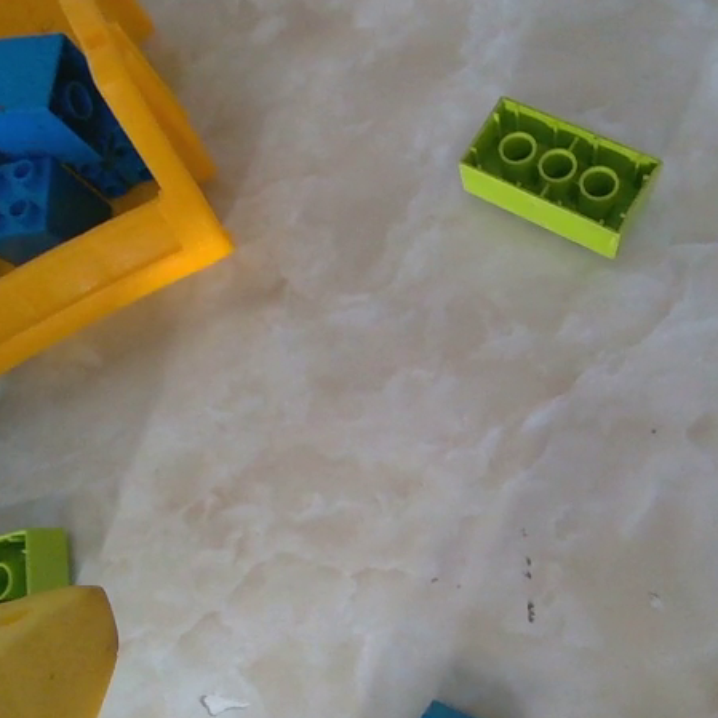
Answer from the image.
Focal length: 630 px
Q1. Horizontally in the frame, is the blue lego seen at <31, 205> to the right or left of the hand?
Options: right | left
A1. left

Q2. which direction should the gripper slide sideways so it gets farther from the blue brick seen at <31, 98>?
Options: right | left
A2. right

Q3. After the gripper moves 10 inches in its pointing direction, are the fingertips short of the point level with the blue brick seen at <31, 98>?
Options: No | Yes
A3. No

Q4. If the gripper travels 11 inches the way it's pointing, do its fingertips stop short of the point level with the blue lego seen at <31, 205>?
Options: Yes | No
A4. No

